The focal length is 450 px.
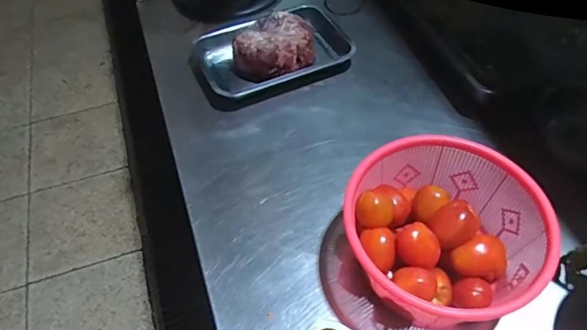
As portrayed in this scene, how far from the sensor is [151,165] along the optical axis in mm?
1756

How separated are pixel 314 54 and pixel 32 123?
148.5cm

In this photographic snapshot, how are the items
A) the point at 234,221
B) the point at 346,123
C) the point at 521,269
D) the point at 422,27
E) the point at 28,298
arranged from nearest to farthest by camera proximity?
the point at 521,269, the point at 234,221, the point at 346,123, the point at 422,27, the point at 28,298

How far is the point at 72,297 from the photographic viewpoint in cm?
143.4

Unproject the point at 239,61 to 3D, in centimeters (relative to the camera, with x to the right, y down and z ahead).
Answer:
(-10.5, -20.4, 87.7)

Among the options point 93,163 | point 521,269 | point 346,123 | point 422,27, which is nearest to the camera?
point 521,269

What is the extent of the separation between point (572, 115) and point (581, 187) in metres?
0.131

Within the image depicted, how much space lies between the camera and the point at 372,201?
0.576 meters

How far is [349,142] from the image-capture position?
2.578 feet

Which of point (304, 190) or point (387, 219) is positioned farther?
point (304, 190)

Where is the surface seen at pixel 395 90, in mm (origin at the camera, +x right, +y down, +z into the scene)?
(200, -146, 874)

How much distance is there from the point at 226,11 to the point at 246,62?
9.66 inches

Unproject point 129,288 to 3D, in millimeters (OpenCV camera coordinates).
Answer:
(-537, 404, 1458)

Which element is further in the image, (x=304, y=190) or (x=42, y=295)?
(x=42, y=295)

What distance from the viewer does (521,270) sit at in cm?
57.1

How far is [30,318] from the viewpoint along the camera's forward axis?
4.536 ft

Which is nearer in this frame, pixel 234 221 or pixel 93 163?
pixel 234 221

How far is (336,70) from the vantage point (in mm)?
893

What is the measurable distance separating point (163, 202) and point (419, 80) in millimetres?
1078

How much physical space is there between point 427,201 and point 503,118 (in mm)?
262

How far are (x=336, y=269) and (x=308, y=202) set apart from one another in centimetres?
12.2

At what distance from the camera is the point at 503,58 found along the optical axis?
0.860 metres

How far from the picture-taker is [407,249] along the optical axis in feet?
1.844
